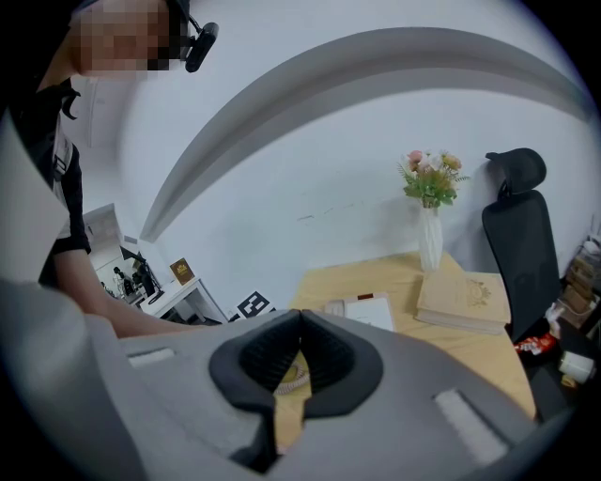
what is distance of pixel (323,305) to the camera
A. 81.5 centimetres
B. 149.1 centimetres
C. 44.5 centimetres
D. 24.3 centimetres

C. 44.5 centimetres

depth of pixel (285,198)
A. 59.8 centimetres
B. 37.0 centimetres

A. 59.8 centimetres

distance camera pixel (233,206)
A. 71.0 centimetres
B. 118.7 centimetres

A. 71.0 centimetres

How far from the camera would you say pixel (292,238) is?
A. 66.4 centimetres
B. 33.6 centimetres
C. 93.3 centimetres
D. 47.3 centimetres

A. 66.4 centimetres

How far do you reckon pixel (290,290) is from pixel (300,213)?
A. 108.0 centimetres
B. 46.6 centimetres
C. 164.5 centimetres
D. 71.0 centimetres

B. 46.6 centimetres

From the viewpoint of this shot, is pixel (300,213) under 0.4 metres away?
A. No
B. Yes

A. No

